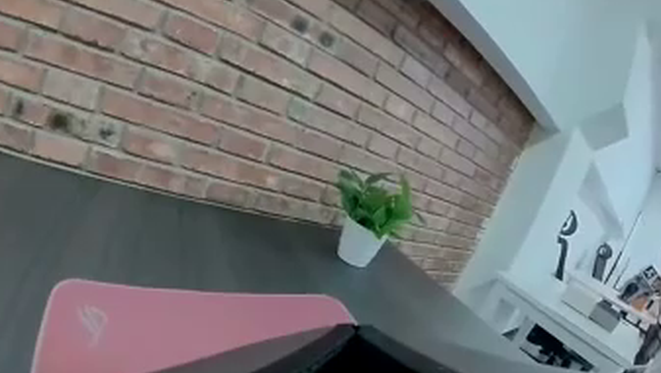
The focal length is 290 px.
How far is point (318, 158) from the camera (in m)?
0.73
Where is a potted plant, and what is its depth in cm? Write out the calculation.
Location: (377, 211)
Endpoints: (344, 217), (410, 217)
Size in the image = 410 - 344 = 66 px
True size ≈ 14.5 cm
Distance = focal length · true size / size in the image = 290 · 14.5 / 66 = 63.7 cm
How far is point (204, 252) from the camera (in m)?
0.45
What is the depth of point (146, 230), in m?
0.42
